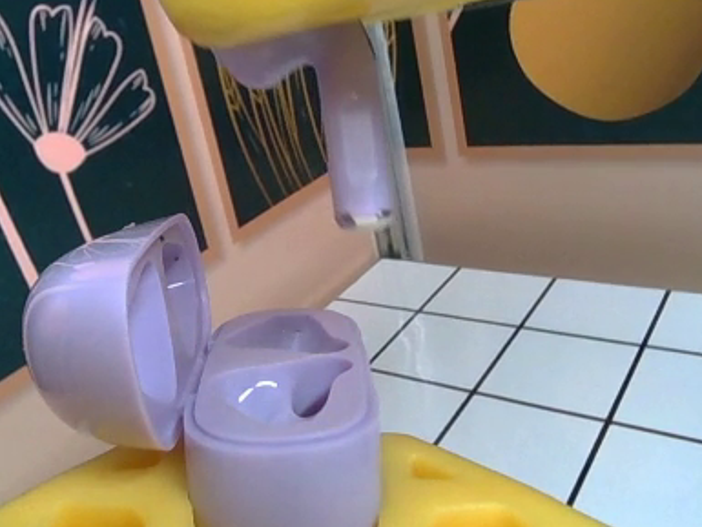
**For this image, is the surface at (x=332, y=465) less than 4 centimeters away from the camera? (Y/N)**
N

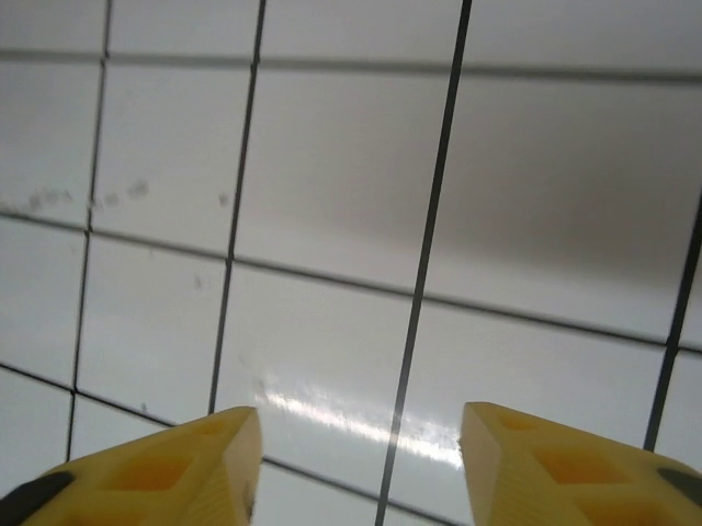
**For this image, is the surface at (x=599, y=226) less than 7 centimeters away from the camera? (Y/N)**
N

